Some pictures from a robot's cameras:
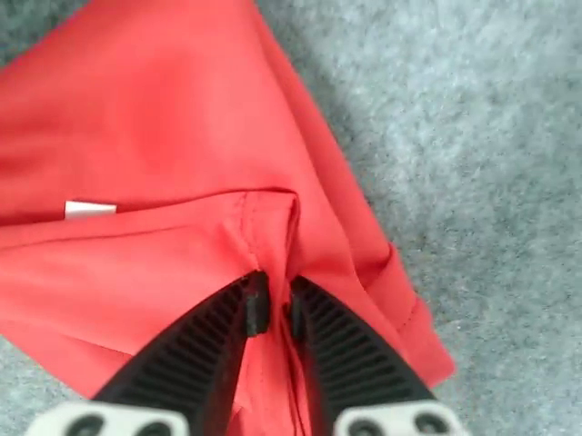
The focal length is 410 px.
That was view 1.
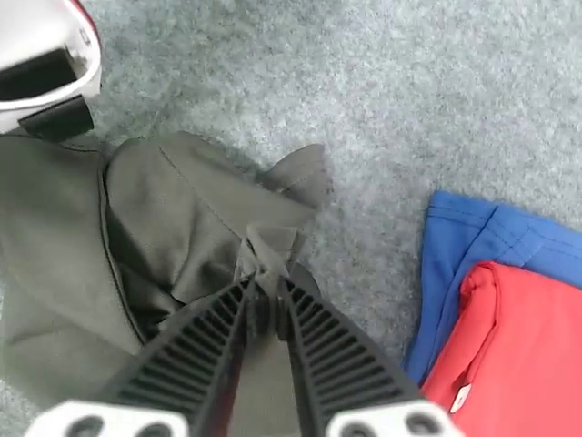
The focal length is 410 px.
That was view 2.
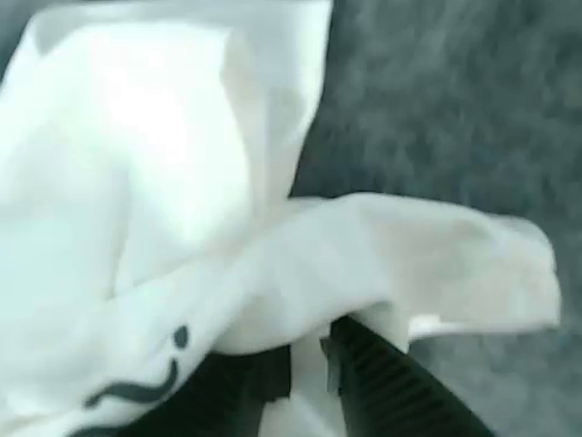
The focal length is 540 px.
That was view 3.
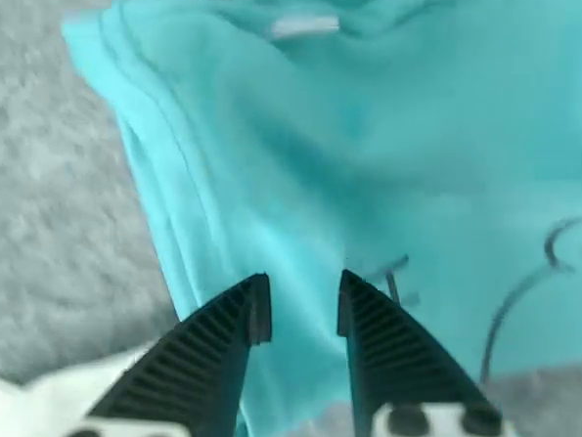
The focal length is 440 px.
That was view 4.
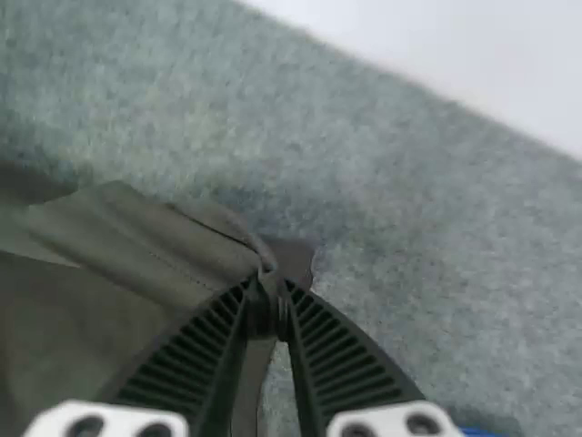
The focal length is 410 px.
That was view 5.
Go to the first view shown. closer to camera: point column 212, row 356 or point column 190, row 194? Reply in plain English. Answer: It looks like point column 212, row 356 is nearer.
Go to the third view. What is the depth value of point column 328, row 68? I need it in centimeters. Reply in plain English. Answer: Close to 10.5 centimetres.
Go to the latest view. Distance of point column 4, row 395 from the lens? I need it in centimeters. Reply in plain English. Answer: 21.7 centimetres from the camera.
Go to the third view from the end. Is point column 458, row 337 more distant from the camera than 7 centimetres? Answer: yes
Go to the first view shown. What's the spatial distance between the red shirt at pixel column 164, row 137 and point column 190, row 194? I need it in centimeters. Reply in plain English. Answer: Around 2.1 centimetres.
